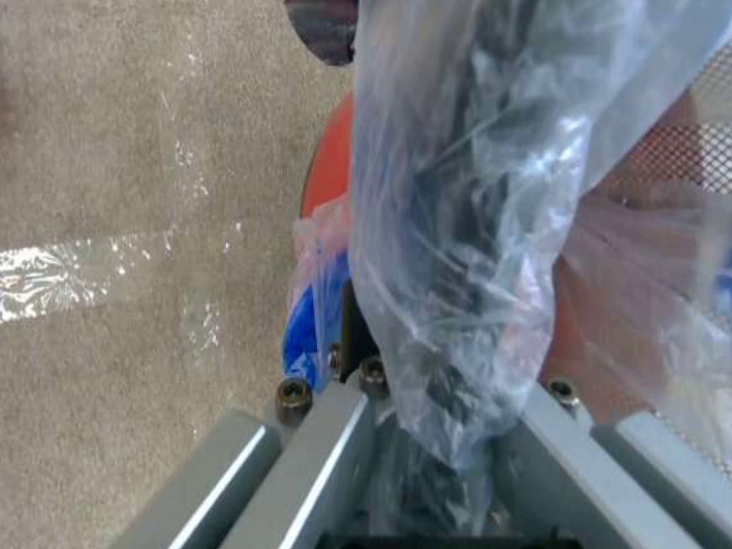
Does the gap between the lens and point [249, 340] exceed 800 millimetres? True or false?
false
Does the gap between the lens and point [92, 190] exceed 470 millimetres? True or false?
false
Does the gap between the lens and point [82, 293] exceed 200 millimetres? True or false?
true
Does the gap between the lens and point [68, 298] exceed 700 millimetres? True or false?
false
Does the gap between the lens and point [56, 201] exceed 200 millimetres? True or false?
true
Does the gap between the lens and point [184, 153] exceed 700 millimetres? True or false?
false
